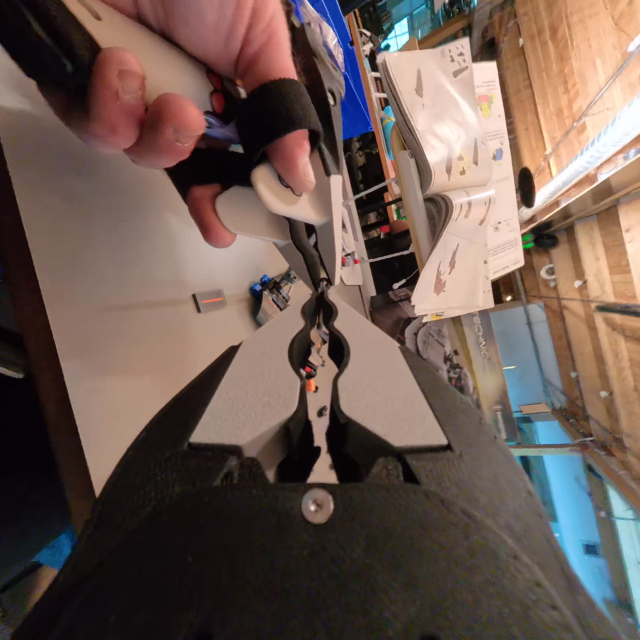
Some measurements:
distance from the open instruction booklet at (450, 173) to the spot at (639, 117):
3228 mm
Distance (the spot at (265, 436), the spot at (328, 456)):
326 mm
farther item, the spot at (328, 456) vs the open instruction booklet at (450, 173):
the open instruction booklet at (450, 173)
